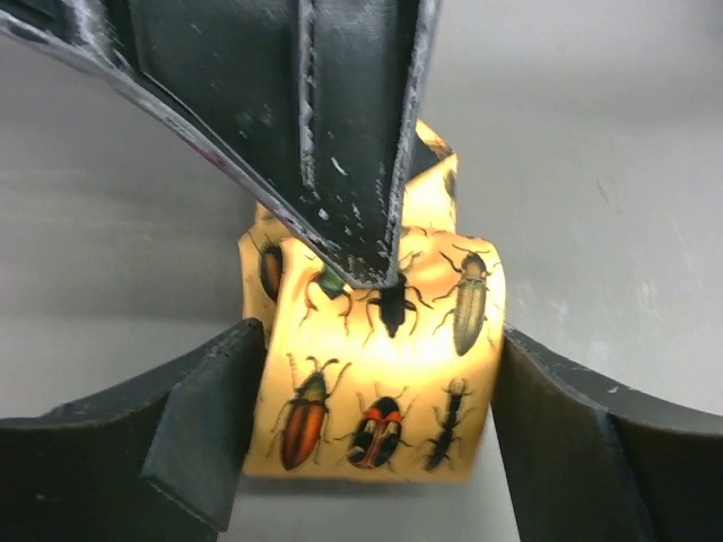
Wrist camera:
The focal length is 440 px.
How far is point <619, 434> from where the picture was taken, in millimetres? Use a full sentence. The depth of point <619, 434> is 65 millimetres.
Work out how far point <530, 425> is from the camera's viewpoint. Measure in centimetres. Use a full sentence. The distance between the lens and point <530, 425> is 10 centimetres.
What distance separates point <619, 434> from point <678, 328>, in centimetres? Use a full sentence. distance from point <619, 434> to point <678, 328> is roughly 15 centimetres
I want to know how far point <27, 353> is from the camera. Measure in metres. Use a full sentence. In this image, the depth of point <27, 353> is roughly 0.14 metres.
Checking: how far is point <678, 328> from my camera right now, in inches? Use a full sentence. The distance from the camera to point <678, 328> is 7 inches.
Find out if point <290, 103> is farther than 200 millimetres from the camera nope
